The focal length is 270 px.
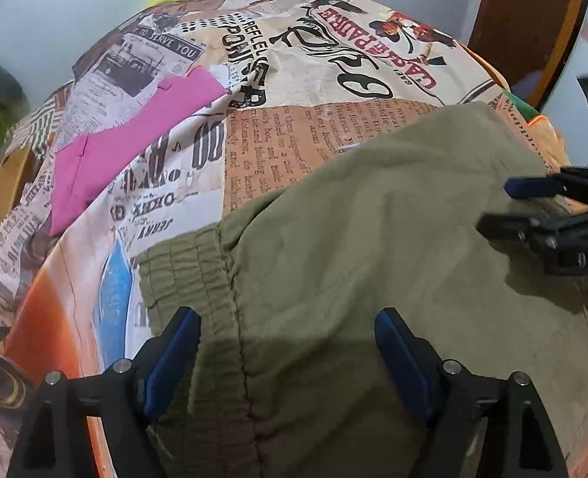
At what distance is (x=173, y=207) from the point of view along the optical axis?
0.632ft

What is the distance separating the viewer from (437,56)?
1.002 ft

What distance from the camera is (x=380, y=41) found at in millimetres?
338

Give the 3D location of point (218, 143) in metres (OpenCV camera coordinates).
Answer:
(-0.068, -0.087, 0.228)

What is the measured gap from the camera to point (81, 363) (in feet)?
0.473

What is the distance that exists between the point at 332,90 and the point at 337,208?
0.190 m

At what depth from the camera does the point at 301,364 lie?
0.334 feet

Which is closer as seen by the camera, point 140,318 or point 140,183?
point 140,318

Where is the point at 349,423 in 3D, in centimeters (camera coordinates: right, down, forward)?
(2.3, 7.5, 8.9)

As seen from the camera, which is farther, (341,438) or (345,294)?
(345,294)

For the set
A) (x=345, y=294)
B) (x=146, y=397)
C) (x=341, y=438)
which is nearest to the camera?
(x=146, y=397)

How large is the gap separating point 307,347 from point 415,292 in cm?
6.4

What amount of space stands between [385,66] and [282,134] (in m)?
0.188

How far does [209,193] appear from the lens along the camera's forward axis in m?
0.195

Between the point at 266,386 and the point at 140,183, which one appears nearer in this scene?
the point at 266,386

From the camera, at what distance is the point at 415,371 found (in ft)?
0.236

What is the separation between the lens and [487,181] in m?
0.181

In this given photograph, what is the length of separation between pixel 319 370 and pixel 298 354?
0.45 inches

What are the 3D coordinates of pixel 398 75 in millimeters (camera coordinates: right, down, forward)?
(135, -210, 282)

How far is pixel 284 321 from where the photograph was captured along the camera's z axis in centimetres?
11.1

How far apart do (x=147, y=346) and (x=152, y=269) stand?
0.178ft

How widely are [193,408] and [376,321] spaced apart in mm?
87

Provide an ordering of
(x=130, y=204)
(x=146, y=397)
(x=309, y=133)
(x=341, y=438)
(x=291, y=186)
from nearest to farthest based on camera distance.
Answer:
(x=146, y=397) < (x=341, y=438) < (x=291, y=186) < (x=130, y=204) < (x=309, y=133)
